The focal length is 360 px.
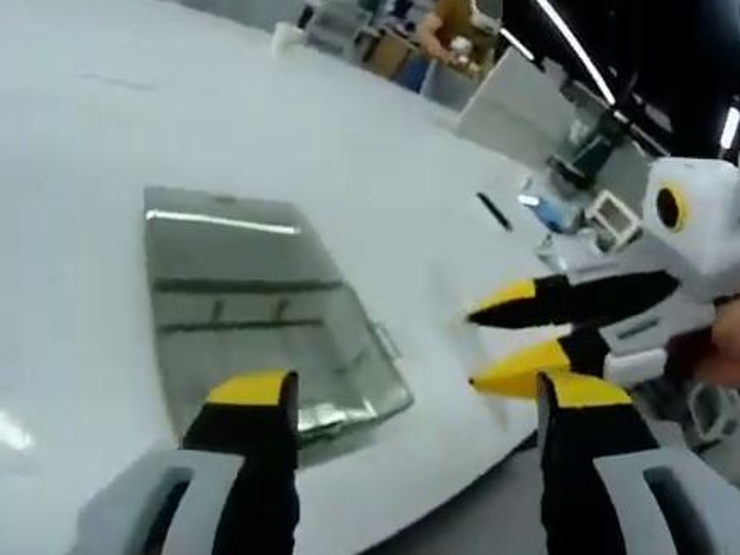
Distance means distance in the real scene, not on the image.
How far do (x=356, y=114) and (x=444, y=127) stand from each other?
1.625 feet

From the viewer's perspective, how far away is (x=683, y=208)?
0.124 m

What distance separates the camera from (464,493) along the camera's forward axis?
0.266 meters

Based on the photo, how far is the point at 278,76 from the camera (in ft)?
2.225

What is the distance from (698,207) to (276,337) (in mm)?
295

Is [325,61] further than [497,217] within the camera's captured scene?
Yes

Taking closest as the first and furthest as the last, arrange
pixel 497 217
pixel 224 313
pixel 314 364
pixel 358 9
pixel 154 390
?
pixel 154 390 → pixel 224 313 → pixel 314 364 → pixel 497 217 → pixel 358 9

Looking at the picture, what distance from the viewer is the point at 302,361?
0.281m

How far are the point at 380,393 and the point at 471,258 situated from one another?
34.7 centimetres

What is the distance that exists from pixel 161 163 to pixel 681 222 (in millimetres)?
446

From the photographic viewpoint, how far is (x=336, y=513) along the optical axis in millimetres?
205

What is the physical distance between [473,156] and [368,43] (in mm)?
3619

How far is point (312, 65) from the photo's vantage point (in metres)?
0.877

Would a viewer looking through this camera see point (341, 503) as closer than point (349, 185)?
Yes

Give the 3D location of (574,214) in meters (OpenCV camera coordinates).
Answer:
(0.698, -0.201, 1.074)

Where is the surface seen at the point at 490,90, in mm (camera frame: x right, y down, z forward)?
(398, -624, 1042)

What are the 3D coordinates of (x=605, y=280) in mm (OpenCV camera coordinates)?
(138, 6, 180)

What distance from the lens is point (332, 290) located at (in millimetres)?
301

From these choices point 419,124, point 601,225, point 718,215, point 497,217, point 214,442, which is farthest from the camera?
point 601,225

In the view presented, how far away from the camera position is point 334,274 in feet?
1.027

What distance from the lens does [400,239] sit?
48.1cm

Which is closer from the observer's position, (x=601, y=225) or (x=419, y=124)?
(x=419, y=124)

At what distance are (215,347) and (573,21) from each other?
5.750m
